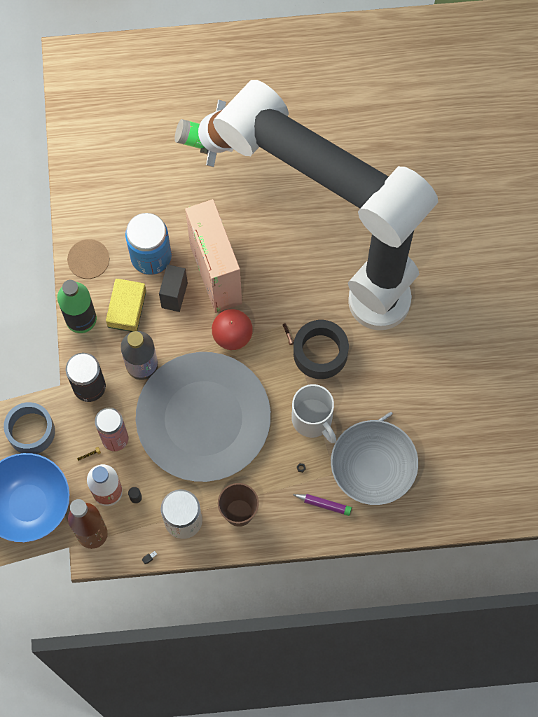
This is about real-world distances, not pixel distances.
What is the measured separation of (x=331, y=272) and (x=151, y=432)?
49.7cm

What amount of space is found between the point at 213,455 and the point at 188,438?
6.1cm

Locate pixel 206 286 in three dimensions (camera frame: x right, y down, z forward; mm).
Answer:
(-127, -146, 3171)

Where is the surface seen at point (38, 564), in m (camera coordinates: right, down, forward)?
(-0.555, 0.494, 3.761)

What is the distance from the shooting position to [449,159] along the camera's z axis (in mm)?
3283

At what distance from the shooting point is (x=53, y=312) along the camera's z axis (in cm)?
396.1

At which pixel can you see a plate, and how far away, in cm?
(202, 416), 310.5 cm

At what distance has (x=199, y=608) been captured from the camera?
3727 millimetres

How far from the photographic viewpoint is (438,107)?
332.1 cm

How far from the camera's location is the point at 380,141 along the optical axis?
3.297 metres

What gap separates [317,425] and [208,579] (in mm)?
869

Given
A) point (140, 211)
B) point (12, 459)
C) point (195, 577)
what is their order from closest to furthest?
point (12, 459)
point (140, 211)
point (195, 577)

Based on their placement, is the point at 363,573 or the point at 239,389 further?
the point at 363,573

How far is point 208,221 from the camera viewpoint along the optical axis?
303.0 centimetres

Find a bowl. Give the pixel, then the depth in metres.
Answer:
[374, 462], 3.076 metres

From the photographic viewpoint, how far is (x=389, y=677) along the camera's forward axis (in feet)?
10.778

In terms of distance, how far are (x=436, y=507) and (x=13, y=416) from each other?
33.41 inches

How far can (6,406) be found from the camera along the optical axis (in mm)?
3117

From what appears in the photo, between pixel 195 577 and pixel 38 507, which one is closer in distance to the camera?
pixel 38 507
